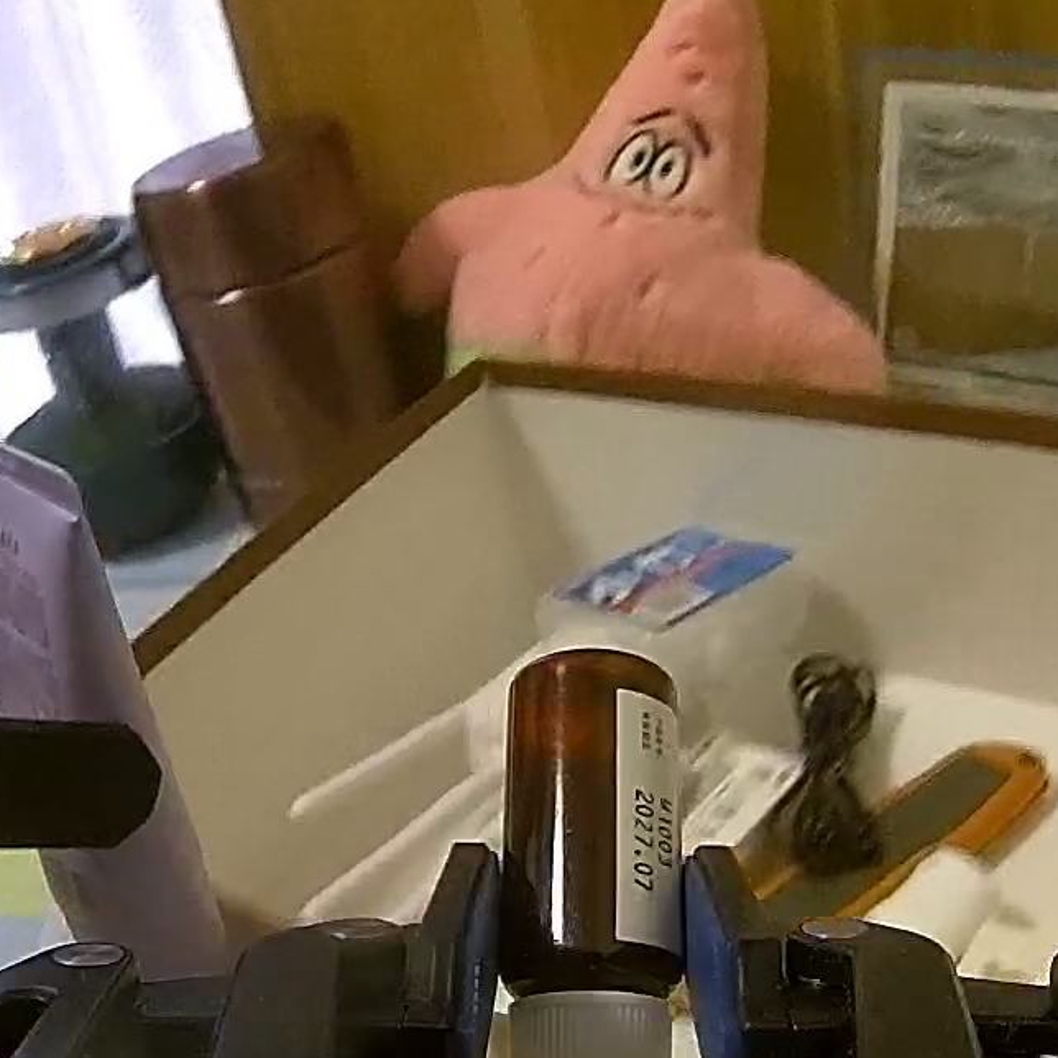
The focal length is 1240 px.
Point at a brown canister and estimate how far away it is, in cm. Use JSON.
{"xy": [260, 248], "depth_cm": 52.5}
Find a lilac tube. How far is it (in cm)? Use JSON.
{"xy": [40, 597], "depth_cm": 16.3}
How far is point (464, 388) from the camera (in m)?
0.454
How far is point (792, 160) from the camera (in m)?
0.586
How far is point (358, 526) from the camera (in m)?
0.416
